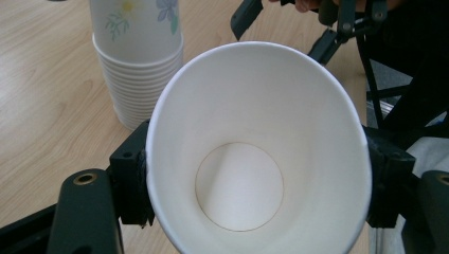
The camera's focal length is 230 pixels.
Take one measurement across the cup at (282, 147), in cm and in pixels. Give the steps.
Actual size ≈ 7.0 cm
Opposite edges: (146, 147), (366, 147)
Size in pixels = 366 - 146 = 220 px
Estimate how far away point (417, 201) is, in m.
0.062
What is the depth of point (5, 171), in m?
0.203
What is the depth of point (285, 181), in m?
0.114
